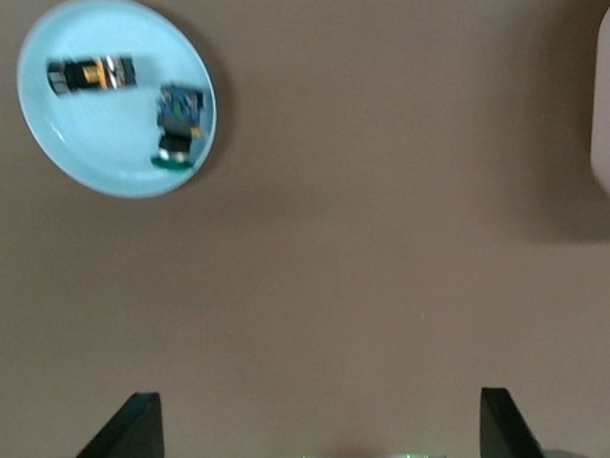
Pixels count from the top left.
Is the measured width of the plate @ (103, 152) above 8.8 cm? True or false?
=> True
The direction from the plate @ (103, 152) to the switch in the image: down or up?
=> Up
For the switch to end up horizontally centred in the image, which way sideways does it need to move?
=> Right
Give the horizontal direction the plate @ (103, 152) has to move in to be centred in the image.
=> Right
